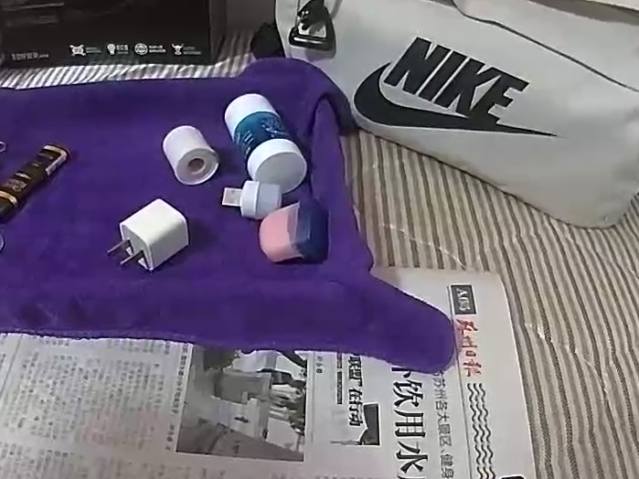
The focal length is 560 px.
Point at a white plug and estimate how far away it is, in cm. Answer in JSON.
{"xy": [157, 233], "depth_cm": 30.7}
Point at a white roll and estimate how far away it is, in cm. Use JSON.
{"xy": [193, 158], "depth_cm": 36.0}
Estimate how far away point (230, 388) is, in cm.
28.1
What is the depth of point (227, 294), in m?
0.27
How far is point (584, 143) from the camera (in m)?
0.31
